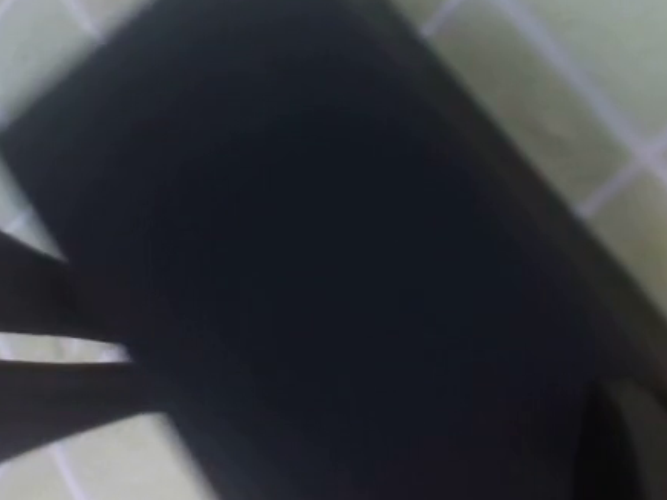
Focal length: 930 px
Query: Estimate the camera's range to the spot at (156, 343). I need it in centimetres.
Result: around 17.3 centimetres
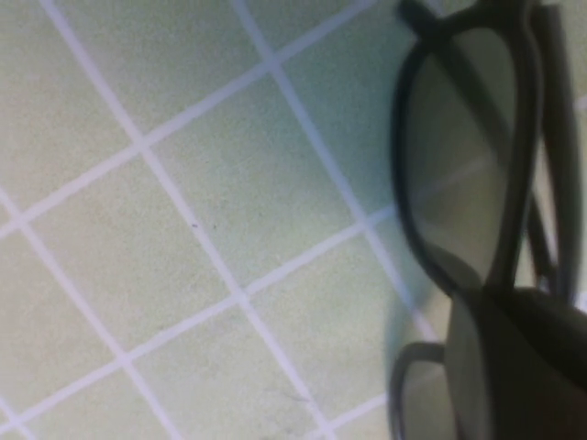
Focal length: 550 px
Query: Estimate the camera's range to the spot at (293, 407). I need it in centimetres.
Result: around 16.6 centimetres
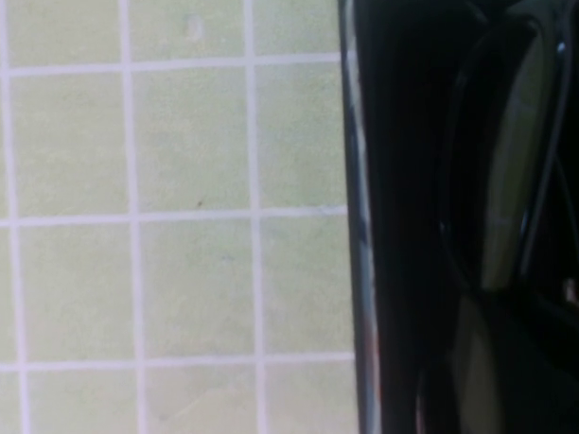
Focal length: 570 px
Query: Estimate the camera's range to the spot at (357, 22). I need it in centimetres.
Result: around 18.6 centimetres
